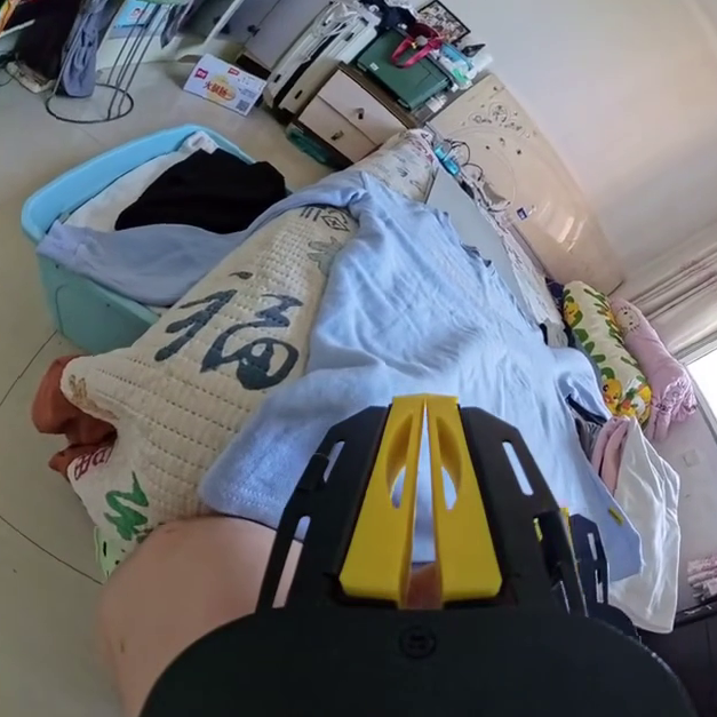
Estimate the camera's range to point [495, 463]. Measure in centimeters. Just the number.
8.0

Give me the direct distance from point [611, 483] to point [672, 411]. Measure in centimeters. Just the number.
138.2

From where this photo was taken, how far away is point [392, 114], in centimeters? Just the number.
140.4

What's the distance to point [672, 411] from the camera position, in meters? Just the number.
1.147

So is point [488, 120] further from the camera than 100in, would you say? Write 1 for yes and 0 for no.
0

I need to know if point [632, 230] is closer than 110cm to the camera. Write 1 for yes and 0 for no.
0

